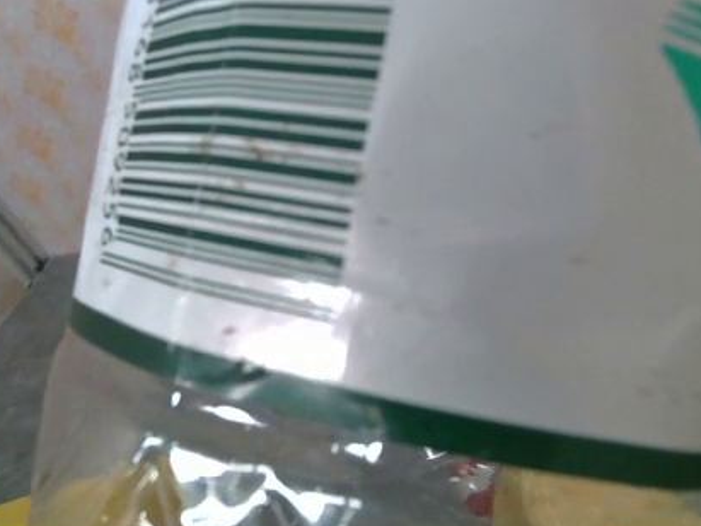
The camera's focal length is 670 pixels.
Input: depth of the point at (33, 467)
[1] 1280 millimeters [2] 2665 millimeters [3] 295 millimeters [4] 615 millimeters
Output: [4]
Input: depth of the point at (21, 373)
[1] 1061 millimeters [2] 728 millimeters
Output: [2]
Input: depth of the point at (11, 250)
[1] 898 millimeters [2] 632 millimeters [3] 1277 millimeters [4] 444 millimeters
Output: [1]
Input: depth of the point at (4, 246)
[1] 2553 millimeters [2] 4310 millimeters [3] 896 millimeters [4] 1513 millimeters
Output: [3]
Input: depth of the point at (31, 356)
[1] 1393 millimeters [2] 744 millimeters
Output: [2]
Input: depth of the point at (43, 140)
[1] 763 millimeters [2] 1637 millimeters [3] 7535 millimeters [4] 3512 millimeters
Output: [1]
